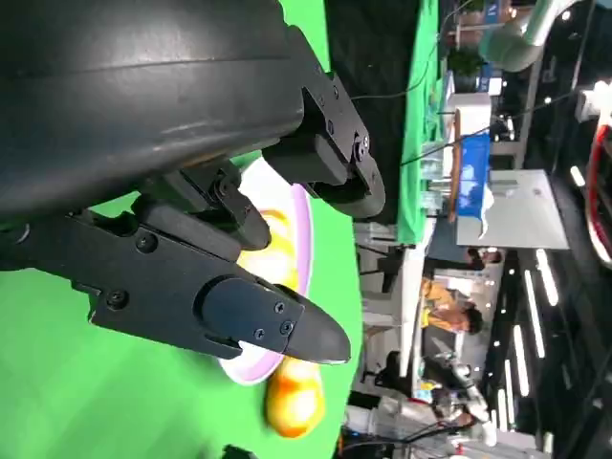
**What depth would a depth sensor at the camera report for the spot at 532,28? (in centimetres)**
126.6 centimeters

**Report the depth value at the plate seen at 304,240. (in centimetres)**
41.8 centimeters

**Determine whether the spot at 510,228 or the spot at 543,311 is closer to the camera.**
the spot at 510,228

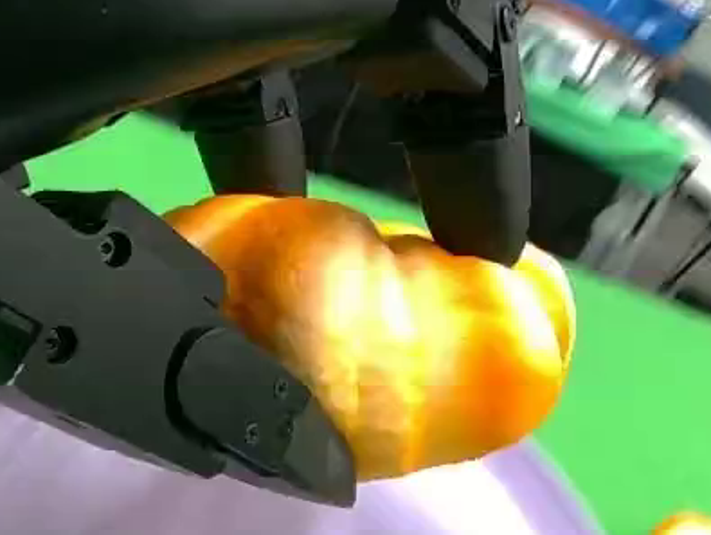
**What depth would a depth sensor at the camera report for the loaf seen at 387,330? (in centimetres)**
12.9 centimeters

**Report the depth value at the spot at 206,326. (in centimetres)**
10.0 centimeters

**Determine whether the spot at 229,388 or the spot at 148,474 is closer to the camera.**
the spot at 229,388

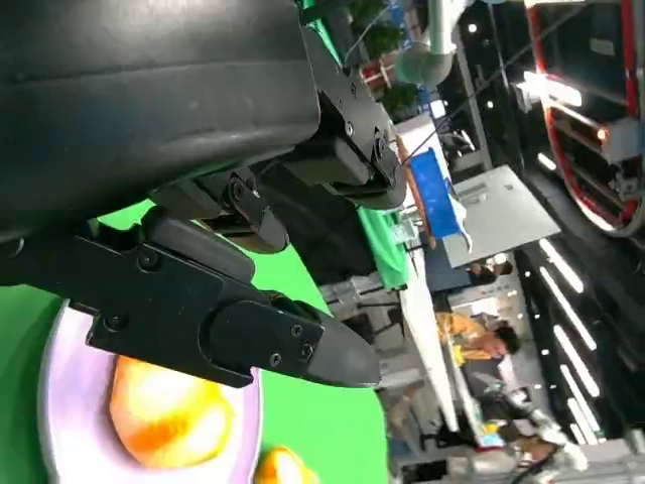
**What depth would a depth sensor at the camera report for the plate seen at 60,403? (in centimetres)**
20.0 centimeters

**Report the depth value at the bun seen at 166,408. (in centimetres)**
22.5 centimeters

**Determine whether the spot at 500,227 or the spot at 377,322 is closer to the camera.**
the spot at 500,227

